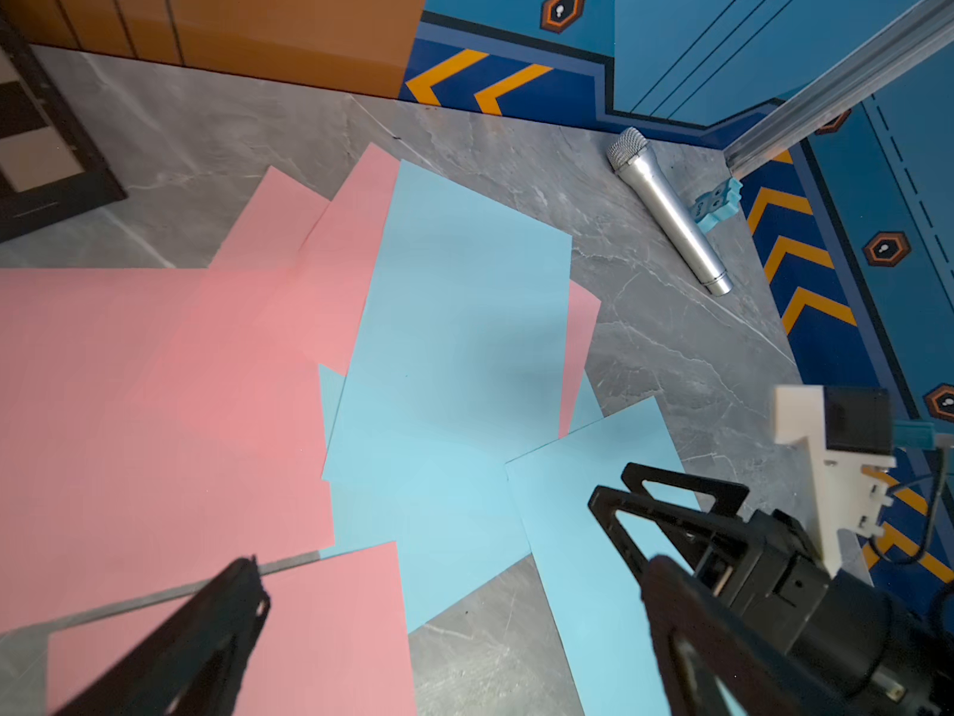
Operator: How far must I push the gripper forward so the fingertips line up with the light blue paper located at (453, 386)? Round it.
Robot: Ignoring sideways offset, the light blue paper located at (453, 386) is ahead of the fingertips along the gripper's axis by 10 in.
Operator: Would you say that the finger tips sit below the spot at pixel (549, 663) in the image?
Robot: No.
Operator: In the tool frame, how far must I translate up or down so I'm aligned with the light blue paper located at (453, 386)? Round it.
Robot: The up/down offset of the light blue paper located at (453, 386) from the tool axis, in gripper coordinates, is 4 in down.
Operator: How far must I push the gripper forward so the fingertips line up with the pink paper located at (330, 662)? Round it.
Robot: Ignoring sideways offset, the pink paper located at (330, 662) is ahead of the fingertips along the gripper's axis by 4 in.
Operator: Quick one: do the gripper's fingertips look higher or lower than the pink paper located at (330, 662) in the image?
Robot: In the image, the gripper's fingertips appear higher than the pink paper located at (330, 662).
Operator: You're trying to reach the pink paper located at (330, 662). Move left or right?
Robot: For alignment with the pink paper located at (330, 662), the direction of travel is left.
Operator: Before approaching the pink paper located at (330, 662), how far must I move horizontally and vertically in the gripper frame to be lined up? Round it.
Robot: In the tool frame, pointing the fingers straight at the pink paper located at (330, 662) calls for a shift of 3 in left and 9 in down.
